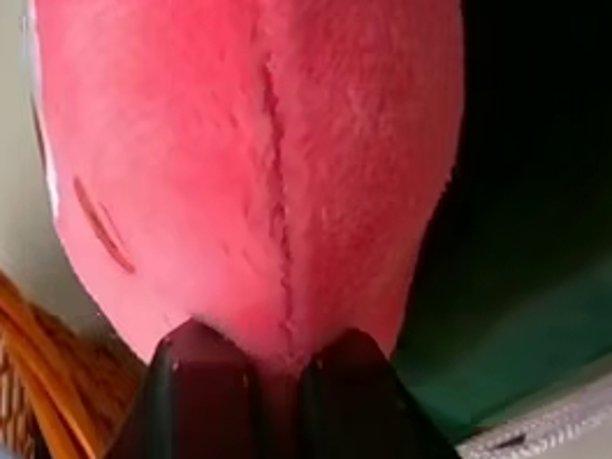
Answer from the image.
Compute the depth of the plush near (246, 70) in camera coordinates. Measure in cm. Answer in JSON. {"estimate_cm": 7.7}
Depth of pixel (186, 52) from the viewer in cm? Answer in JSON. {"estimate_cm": 7.8}
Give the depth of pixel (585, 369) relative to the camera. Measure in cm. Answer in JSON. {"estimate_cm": 12.4}
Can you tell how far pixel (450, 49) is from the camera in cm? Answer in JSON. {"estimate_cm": 9.1}
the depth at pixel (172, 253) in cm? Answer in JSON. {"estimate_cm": 8.3}
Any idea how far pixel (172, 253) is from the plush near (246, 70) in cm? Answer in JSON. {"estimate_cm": 1.8}
